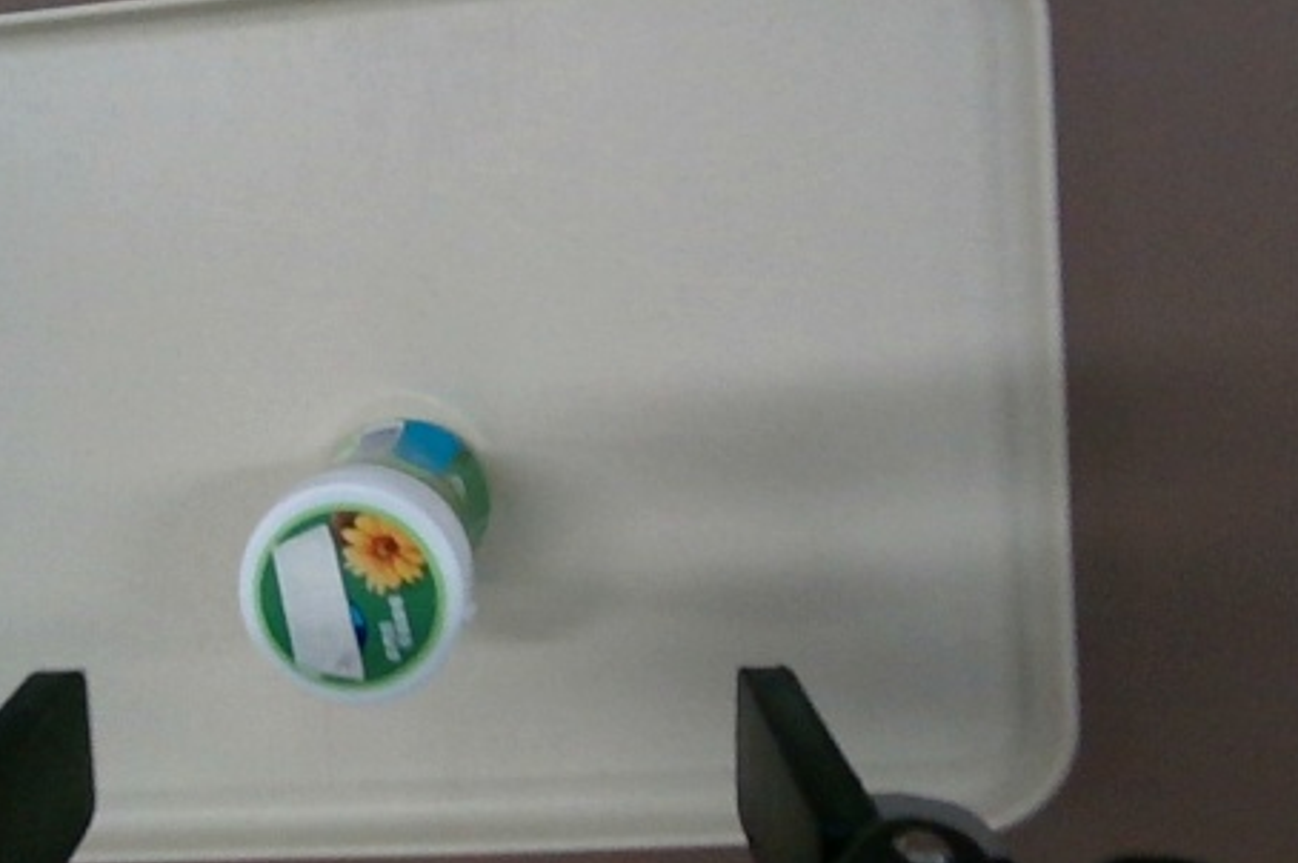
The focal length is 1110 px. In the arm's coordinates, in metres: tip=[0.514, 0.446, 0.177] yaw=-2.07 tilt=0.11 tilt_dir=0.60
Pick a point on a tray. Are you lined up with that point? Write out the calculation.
Tray: pixel (761, 212)
Spot straight below the gripper: (518, 426)
Gap right in the image ≈ 0.072 m
Gap up in the image ≈ 0.063 m
Image right, in the arm's axes = (cos(yaw), sin(yaw)) = (cos(-2.07), sin(-2.07)) = (-0.479, -0.878)
Image up, in the arm's axes = (-sin(yaw), cos(yaw)) = (0.878, -0.479)
Move = gap right · image right + gap up · image up = 0.072 · (-0.479, -0.878) + 0.063 · (0.878, -0.479) = (0.021, -0.093) m
Goal = tip + move = (0.514, 0.446) + (0.021, -0.093) = (0.535, 0.353) m
Length of the move = √(0.021² + (-0.093)²) = 0.095 m
Lined up (within 0.02 m)? 0.095 ≥ 0.02, so no
